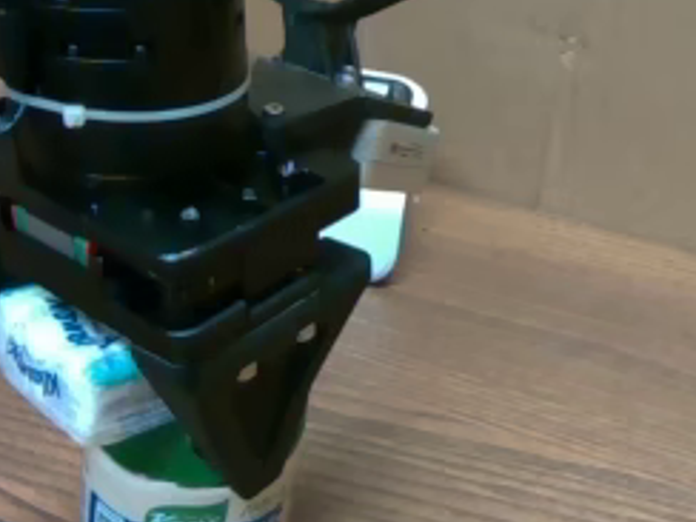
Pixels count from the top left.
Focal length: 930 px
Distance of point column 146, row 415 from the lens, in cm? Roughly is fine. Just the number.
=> 26
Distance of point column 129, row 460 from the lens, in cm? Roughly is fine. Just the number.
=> 28
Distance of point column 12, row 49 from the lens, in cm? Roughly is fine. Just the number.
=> 22
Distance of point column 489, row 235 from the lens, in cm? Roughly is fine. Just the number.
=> 60
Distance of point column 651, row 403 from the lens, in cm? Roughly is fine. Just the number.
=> 44
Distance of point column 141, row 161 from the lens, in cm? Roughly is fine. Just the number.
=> 23
